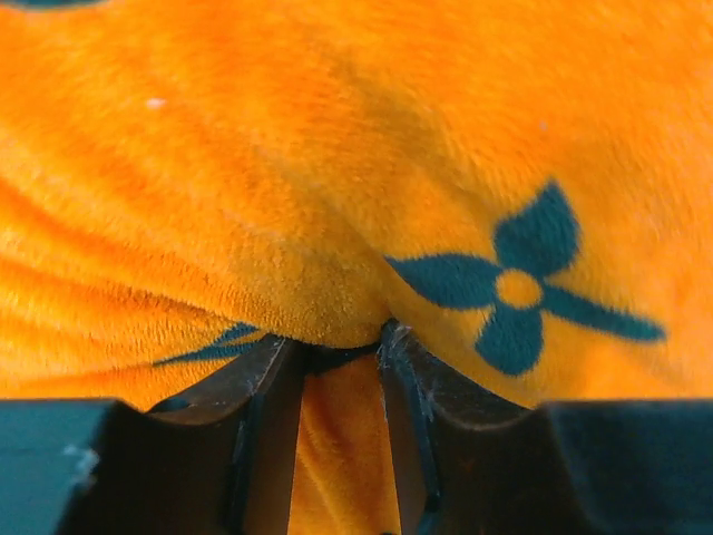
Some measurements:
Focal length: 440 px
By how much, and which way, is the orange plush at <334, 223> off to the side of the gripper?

left by 0.002 metres

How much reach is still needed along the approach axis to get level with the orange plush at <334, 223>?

0.005 metres

